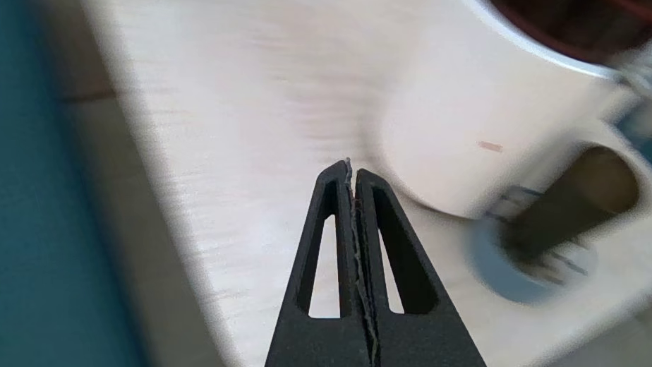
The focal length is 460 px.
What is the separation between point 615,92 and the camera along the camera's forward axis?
1.312 ft

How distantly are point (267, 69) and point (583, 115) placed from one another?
403mm

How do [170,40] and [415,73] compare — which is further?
[170,40]

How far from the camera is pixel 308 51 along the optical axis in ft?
2.292

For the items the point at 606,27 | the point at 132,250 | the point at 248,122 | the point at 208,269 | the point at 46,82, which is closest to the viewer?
the point at 606,27

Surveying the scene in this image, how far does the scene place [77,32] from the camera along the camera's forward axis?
48.95 inches

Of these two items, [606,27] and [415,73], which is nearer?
[606,27]

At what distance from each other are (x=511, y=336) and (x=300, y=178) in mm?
291

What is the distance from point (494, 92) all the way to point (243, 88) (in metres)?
0.337

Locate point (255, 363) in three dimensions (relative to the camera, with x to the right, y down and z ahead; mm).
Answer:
(-65, 166, 415)

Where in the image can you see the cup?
(574,202)

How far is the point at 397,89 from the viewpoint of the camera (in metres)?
0.526

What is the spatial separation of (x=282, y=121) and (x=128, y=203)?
0.896m

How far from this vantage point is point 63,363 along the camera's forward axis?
0.615 meters

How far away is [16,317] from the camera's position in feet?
2.086

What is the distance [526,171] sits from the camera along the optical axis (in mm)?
485

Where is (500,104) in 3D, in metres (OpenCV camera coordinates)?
(0.155, -0.070, 0.420)

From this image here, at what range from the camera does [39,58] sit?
3.066ft
